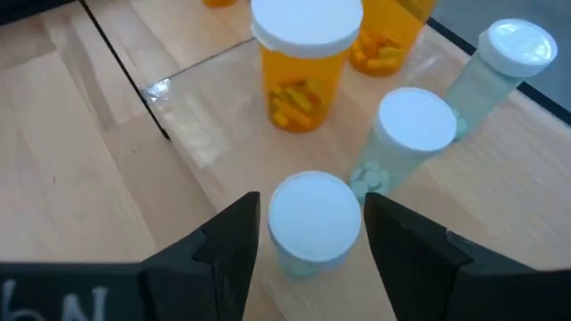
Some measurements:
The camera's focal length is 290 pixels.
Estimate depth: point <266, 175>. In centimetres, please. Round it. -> 15 centimetres.
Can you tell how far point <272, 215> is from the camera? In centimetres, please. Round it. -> 9 centimetres.
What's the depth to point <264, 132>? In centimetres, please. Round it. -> 17 centimetres.
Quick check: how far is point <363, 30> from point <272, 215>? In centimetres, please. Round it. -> 13 centimetres.
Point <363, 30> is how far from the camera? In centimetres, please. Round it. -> 17 centimetres.
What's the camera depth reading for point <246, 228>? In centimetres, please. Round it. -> 8 centimetres.
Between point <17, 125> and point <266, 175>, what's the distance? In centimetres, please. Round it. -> 20 centimetres.
